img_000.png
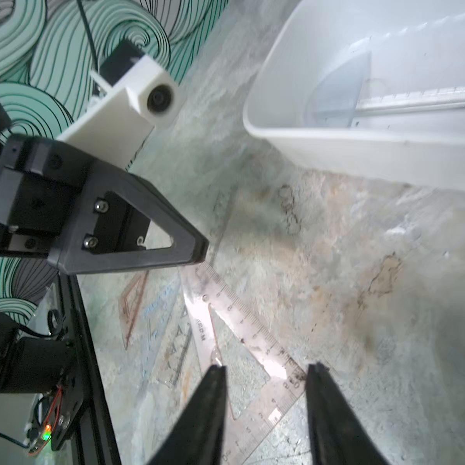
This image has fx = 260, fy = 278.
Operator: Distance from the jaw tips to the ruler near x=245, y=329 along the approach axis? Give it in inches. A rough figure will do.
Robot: 4 in
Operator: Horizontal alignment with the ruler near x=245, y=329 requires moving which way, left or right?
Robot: Left
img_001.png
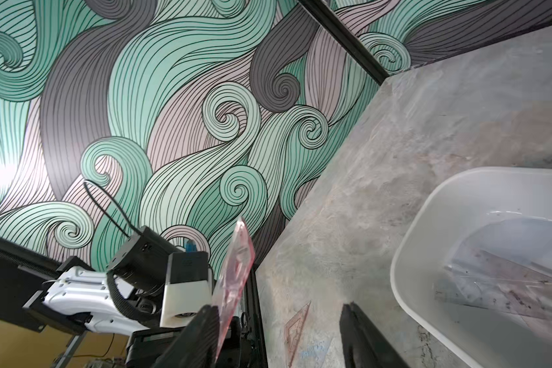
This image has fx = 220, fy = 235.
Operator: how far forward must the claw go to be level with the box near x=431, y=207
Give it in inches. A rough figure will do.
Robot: 7 in
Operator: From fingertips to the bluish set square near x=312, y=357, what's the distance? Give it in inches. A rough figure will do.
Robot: 14 in
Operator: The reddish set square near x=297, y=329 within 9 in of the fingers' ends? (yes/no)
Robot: No
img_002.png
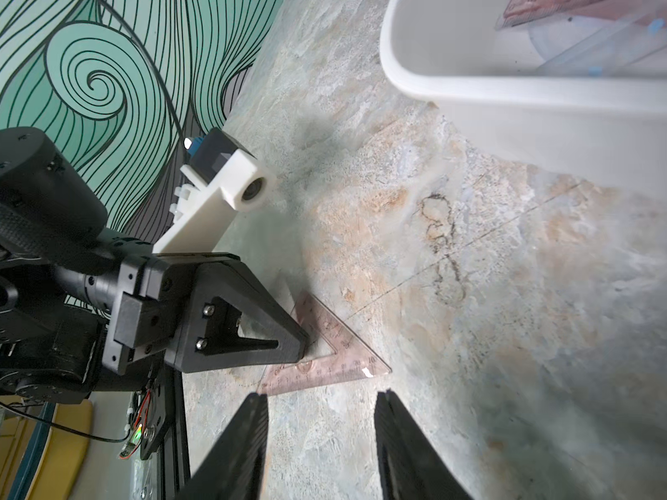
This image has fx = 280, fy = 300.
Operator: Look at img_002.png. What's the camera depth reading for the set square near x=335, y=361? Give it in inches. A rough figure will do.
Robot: 6 in
